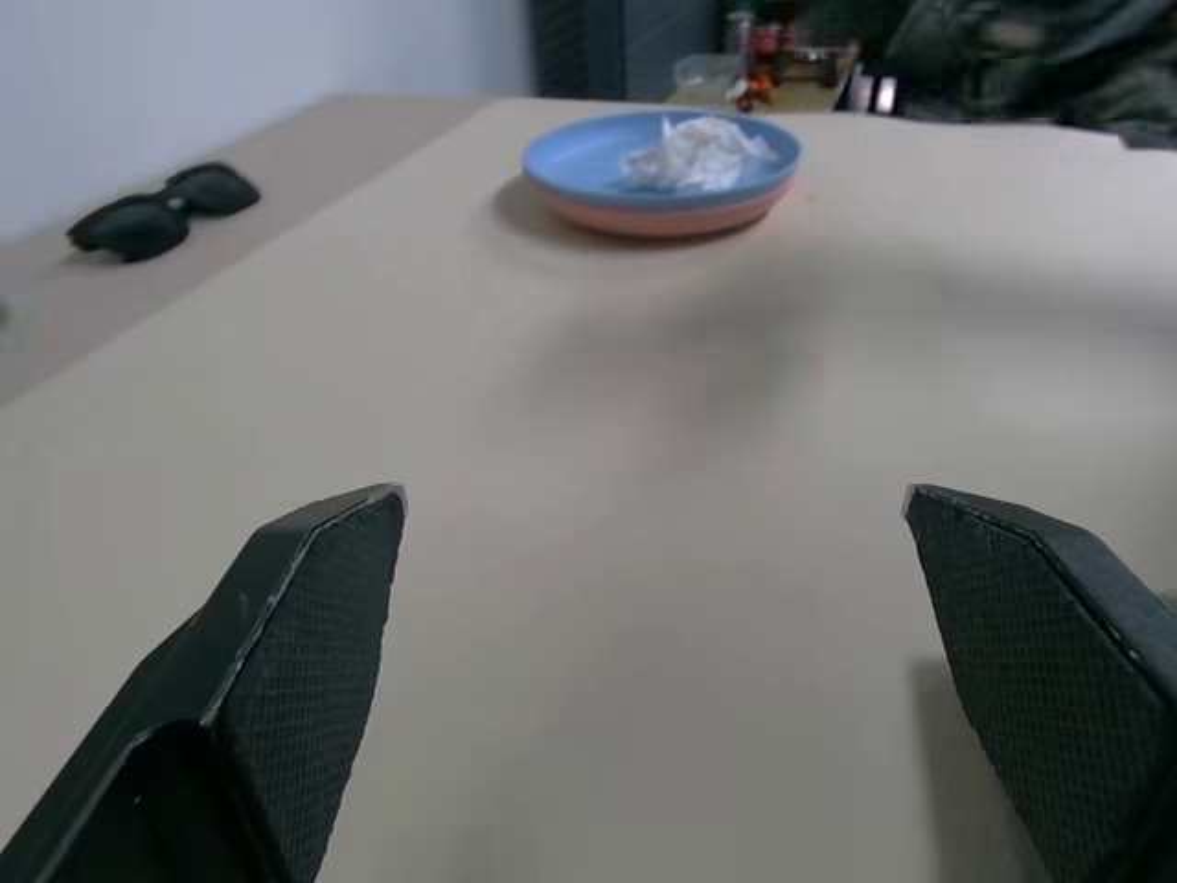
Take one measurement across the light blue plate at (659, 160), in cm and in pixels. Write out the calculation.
Physical size ≈ 18.5 cm
Endpoints: (525, 160), (799, 160)
Apparent size = 799 - 525 = 274 px
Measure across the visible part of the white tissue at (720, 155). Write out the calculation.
Physical size ≈ 10.4 cm
Endpoints: (629, 155), (775, 155)
Apparent size = 775 - 629 = 146 px
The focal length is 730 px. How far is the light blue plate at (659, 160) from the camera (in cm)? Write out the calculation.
Depth = focal length × physical size / apparent size = 730 × 18.5 / 274 = 49.3 cm
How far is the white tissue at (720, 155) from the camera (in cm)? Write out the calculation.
Depth = focal length × physical size / apparent size = 730 × 10.4 / 146 = 52.0 cm
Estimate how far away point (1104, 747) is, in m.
0.063
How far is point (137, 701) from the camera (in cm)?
5.8
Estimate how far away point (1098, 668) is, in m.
0.064
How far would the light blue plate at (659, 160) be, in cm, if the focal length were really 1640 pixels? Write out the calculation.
Depth = focal length × physical size / apparent size = 1640 × 18.5 / 274 = 110.7 cm
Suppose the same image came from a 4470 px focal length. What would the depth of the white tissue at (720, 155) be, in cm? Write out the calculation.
Depth = focal length × physical size / apparent size = 4470 × 10.4 / 146 = 318.4 cm
